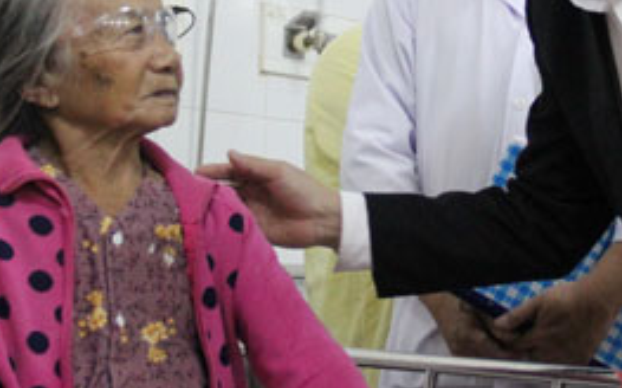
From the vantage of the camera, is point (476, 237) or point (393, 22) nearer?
point (476, 237)

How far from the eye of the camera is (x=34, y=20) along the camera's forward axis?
1885 mm

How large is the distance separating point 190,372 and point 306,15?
8.61 ft

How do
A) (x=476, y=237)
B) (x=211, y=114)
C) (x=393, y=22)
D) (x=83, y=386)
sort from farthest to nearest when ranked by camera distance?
1. (x=211, y=114)
2. (x=393, y=22)
3. (x=476, y=237)
4. (x=83, y=386)

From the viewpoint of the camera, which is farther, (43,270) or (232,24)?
(232,24)

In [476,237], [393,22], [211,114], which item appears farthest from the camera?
[211,114]

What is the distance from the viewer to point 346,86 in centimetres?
288

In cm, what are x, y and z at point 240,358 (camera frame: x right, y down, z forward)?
(-9, 22, 185)

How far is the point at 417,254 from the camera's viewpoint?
2061 mm

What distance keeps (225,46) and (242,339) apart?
7.50 feet

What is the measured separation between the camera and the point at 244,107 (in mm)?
4117

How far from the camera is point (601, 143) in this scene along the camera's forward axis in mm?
1772

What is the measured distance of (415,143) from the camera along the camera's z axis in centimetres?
250

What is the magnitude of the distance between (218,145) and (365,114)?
1599 millimetres

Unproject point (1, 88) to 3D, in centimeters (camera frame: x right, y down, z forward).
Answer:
(-43, -15, 191)

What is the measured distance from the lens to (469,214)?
6.83ft

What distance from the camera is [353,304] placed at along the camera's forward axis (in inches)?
111

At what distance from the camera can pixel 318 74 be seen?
2.95 metres

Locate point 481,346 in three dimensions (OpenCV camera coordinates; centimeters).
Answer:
(29, 26, 233)

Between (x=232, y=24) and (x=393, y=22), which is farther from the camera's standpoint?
(x=232, y=24)

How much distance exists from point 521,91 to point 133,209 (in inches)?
35.3

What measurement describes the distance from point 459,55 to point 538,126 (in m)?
0.41

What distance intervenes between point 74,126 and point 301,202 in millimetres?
387
